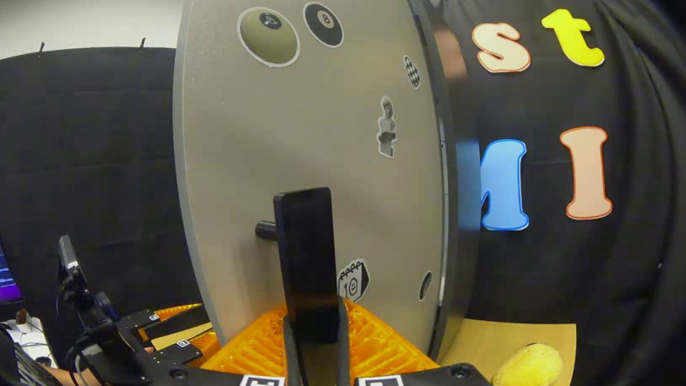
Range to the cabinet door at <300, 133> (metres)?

Approximately 0.146 m.

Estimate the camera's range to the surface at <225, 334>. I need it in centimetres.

I'd estimate 10.1 cm.

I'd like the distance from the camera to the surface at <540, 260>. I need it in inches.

Roughly 25.3 in.

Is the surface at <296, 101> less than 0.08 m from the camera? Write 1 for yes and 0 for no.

0

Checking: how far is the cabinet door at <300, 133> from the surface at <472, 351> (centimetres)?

75.2 cm or so.

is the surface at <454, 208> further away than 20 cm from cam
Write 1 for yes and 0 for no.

1

